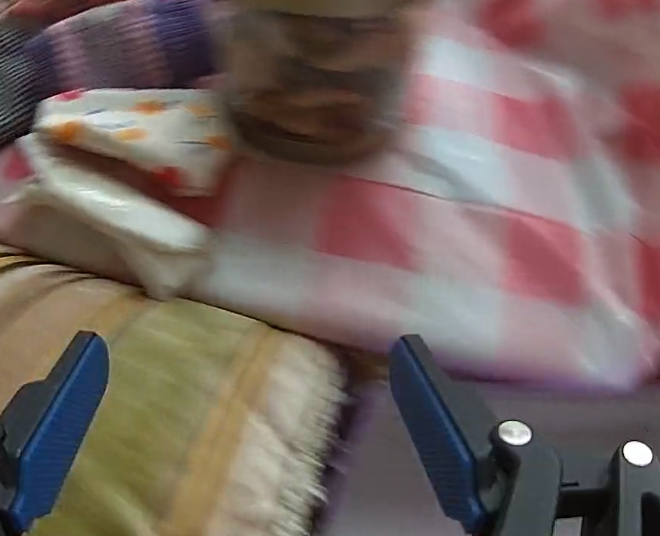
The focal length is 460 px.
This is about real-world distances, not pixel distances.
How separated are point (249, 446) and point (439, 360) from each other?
0.376 feet

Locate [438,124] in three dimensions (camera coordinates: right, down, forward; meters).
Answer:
(0.078, -0.096, 0.305)

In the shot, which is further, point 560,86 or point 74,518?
point 560,86

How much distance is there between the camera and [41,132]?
22.4 centimetres

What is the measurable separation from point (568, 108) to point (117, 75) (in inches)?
12.83

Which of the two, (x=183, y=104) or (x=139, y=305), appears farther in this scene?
(x=183, y=104)

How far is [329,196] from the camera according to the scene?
271 mm

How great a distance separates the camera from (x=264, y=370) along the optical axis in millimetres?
205

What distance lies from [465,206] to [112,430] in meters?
0.228

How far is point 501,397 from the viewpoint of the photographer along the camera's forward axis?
0.238 metres

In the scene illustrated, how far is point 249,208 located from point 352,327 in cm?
9.0

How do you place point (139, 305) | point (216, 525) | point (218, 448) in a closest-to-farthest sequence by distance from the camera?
point (216, 525)
point (218, 448)
point (139, 305)

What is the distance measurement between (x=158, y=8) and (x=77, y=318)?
0.213 m

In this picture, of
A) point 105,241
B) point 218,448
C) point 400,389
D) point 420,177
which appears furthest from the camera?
point 420,177

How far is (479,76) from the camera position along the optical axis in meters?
0.331

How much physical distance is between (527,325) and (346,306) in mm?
106

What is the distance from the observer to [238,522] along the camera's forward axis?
0.491 feet

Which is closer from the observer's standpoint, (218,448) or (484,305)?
(218,448)

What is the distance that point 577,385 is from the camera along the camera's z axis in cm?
23.7

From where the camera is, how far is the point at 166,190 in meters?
0.253

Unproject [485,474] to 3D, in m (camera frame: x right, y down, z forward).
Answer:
(0.029, 0.037, 0.074)

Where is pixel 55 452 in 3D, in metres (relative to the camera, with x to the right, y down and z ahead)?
(-0.048, 0.036, 0.070)

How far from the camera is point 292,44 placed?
216 millimetres
